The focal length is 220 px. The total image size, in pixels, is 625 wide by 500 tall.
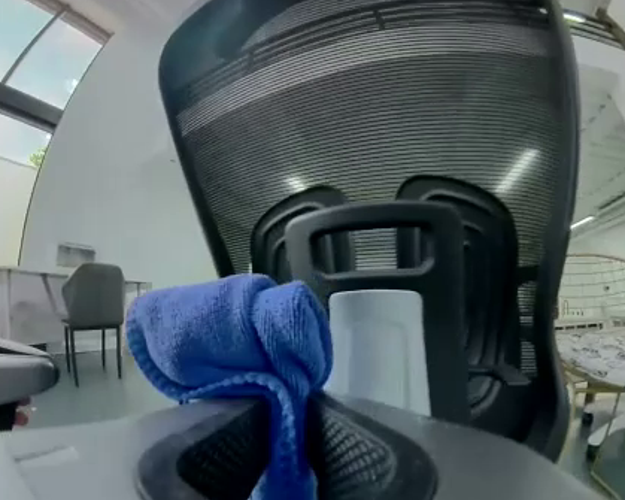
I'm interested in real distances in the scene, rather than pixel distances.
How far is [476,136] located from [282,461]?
28.5 cm

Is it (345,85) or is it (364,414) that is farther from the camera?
(345,85)

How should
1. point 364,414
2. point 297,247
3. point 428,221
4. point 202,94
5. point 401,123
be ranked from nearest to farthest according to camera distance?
point 364,414
point 428,221
point 297,247
point 401,123
point 202,94

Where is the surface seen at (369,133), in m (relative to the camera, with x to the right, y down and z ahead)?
(0.056, -0.114, 0.211)

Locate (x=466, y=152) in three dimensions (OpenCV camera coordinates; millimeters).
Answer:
(145, -94, 188)

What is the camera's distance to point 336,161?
8.81 inches

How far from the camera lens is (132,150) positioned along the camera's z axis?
2385 millimetres

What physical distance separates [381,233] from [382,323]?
10.5 cm

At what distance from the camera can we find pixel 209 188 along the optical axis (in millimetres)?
255

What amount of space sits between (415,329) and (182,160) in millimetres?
298

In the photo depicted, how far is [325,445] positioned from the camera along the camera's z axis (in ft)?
0.235

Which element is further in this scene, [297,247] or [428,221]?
[297,247]

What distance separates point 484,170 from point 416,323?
16.3 cm

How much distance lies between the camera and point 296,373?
8.4 cm

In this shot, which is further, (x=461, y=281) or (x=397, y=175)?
(x=397, y=175)

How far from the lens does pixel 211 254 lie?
0.259 meters

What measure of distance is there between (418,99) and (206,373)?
10.62 inches

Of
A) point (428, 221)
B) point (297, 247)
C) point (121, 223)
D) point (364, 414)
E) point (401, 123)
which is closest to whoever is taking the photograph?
point (364, 414)

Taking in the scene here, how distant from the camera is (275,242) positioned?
10.16 inches

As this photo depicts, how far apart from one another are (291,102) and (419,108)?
0.126 metres

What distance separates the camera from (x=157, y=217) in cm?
264.6

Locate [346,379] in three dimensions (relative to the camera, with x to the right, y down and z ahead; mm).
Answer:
(26, 93, 145)

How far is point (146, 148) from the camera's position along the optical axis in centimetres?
256.3
